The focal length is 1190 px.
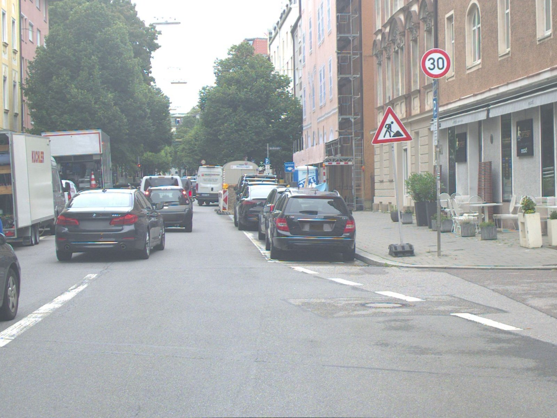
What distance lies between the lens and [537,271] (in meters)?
20.3

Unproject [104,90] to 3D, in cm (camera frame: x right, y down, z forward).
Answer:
(-992, -671, 6790)

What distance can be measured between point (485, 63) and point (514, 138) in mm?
4695

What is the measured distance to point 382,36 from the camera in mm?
59458

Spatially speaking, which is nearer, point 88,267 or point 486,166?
point 88,267

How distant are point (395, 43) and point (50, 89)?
81.8 ft

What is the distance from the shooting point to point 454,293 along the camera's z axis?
54.4 feet

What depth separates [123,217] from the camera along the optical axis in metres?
23.4

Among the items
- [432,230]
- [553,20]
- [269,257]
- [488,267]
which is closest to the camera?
[488,267]

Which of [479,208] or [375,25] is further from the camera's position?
[375,25]

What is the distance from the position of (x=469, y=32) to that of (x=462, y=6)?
1.28m

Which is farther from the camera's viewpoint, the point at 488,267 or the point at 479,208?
the point at 479,208

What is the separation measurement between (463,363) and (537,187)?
20.7 metres

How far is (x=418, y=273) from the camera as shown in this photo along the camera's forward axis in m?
20.5

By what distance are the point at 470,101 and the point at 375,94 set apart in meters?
22.5

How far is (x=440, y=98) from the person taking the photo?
42.8 metres

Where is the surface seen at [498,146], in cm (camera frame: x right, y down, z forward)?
(633, -179, 3438)

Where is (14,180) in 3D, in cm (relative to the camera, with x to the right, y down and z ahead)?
(-694, -75, 3129)

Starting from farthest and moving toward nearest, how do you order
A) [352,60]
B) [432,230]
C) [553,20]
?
[352,60], [432,230], [553,20]

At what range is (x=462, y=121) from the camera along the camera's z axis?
37832 mm

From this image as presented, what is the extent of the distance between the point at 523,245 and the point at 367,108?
38322 mm

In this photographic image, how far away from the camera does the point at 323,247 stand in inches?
949

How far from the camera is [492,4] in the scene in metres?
34.6
